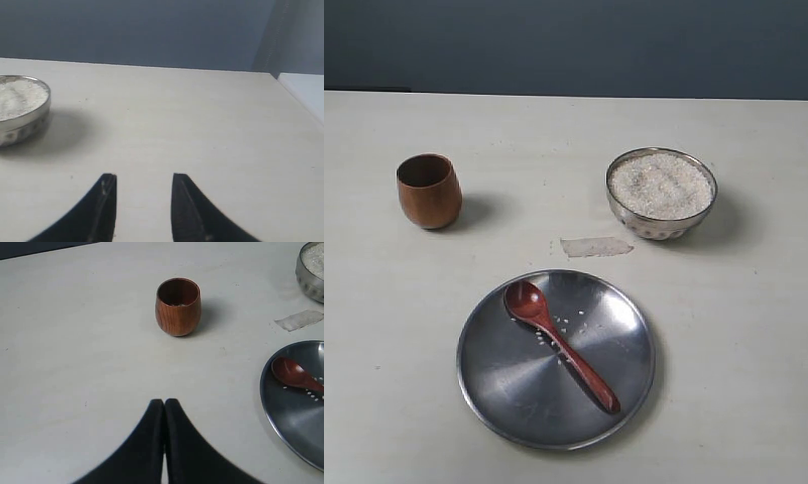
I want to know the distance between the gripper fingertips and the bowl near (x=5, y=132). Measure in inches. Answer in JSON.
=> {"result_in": 11.6}
